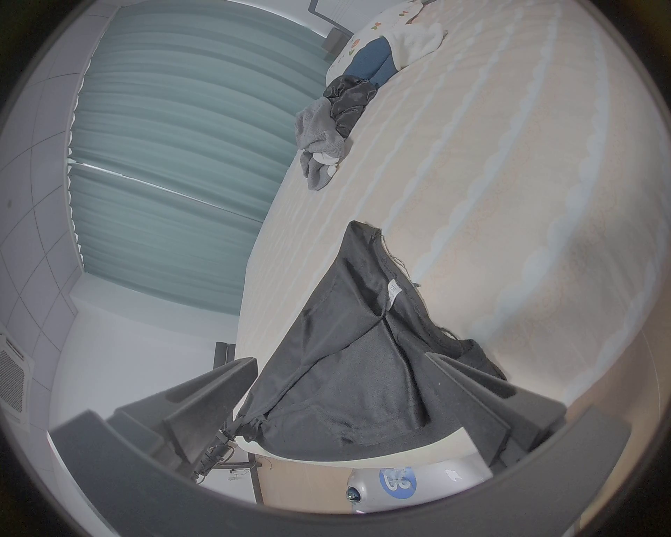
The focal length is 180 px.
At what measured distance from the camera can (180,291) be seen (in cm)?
193.4

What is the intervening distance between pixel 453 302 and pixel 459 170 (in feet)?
0.411

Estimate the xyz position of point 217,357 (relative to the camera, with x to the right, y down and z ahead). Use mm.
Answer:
(-1530, 1143, 1964)

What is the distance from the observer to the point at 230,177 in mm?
1331

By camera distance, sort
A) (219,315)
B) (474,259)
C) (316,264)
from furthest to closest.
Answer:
(219,315) → (316,264) → (474,259)

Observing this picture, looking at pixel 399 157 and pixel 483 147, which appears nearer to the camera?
pixel 483 147

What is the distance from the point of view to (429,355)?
8.5cm

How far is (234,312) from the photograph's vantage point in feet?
8.012

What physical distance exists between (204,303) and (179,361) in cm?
89.3

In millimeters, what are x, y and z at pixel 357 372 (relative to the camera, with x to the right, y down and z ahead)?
(23, 107, 171)

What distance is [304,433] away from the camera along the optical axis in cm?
20.3

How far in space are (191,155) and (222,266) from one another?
1.210 meters

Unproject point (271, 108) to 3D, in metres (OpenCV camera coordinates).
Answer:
(-0.488, -1.235, 1.065)

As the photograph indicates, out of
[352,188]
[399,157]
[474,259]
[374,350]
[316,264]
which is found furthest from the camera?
[316,264]

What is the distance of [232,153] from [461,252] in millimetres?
1715

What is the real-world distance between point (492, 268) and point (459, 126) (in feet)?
0.543

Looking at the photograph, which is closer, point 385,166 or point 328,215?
point 385,166

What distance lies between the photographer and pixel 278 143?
1269mm

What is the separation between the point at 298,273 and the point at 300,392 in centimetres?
24.4

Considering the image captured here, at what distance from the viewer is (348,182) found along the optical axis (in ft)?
1.055

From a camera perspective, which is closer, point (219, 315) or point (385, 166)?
point (385, 166)

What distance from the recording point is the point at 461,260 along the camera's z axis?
12.7 cm

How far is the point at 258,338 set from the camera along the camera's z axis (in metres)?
0.583
